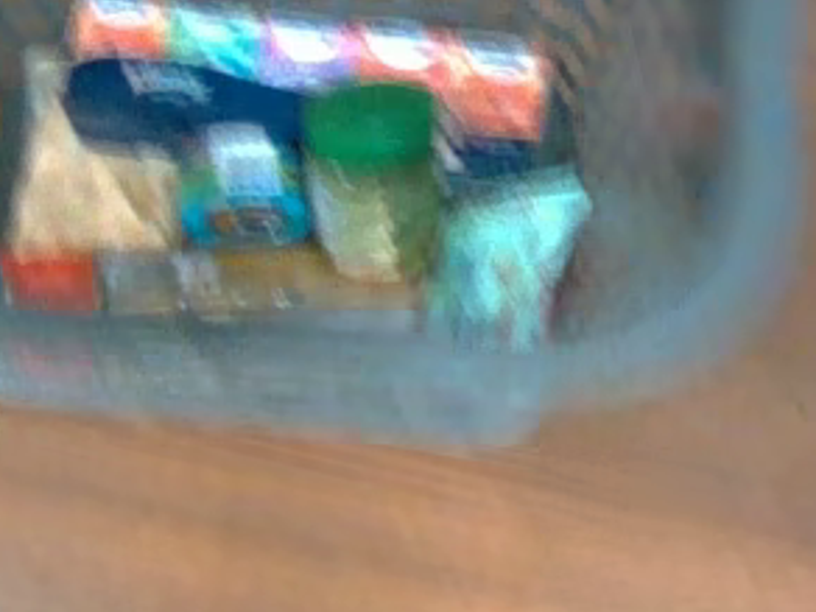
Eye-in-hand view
**If the green-lidded jar stays put and the pale green packet at (512, 227) is nudged sideways toward it, is the pale green packet at (512, 227) nudged left or right?**
Left

**From the camera's view, the pale green packet at (512, 227) is on which side of the green-lidded jar: left or right?**
Right

**Cutting away the image from the bottom up, is the green-lidded jar gone before the pale green packet at (512, 227)?**
No

**In standard image coordinates, where y grows downward, which of the pale green packet at (512, 227) or the green-lidded jar has the larger y value?**
The pale green packet

